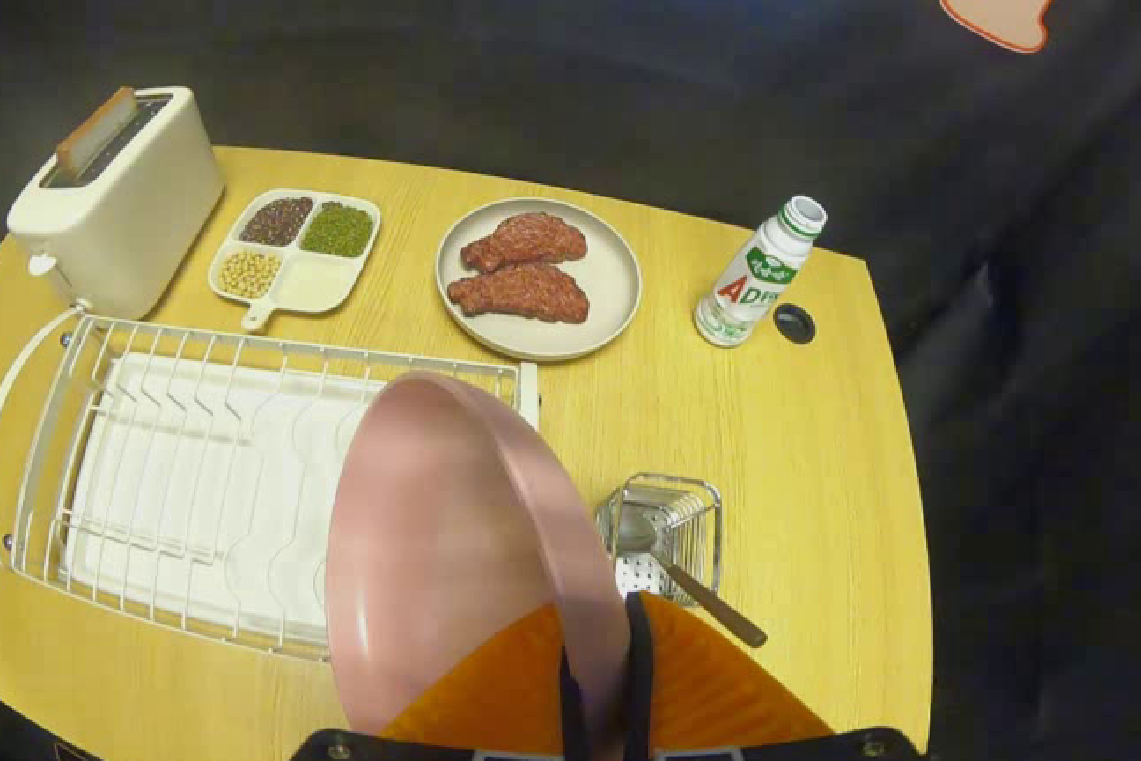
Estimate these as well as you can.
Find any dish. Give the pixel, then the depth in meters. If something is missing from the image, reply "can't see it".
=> (603, 326), 0.547 m
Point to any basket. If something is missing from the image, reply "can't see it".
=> (682, 509)
